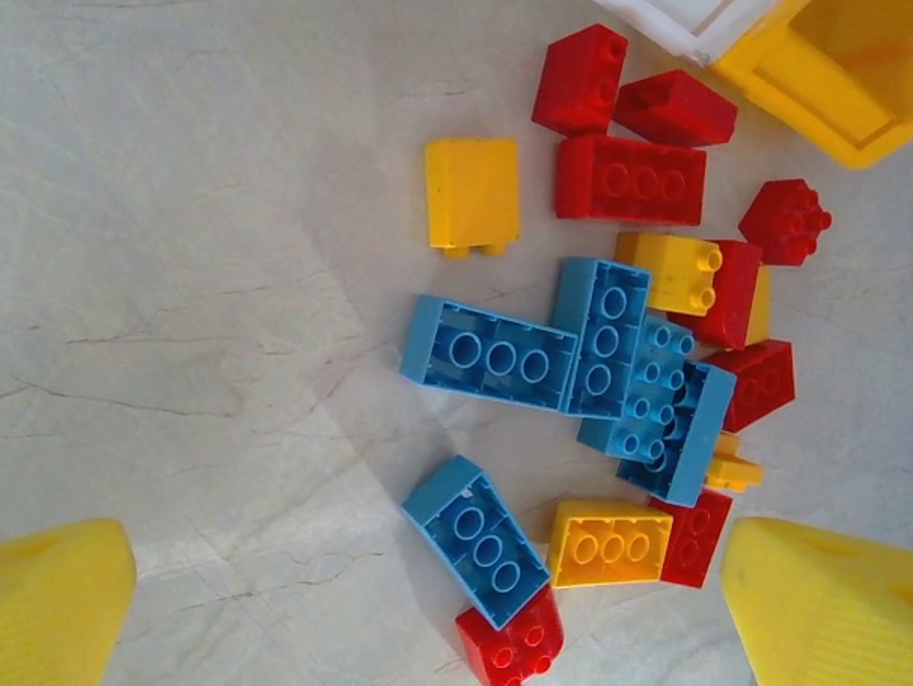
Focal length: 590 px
- If we want the gripper closer to the bigger blue lego at column 458, row 511, do we nudge it right or left?
= right
- left or right: which way does the bigger blue lego at column 458, row 511 go to reach the small blue lego at column 674, row 478?
= right
- Which vertical direction in the frame moves the gripper toward the red lego at column 583, row 64?
= up
- gripper too close to the red lego at column 583, row 64. which way should it move sideways, left or right?
= left
- In the photo, compared with the bigger blue lego at column 458, row 511, is the red lego at column 583, row 64 down or up?
= up
- Does the red lego at column 583, row 64 need to move down or up in the image so that it reaches the small blue lego at column 674, row 478?
= down
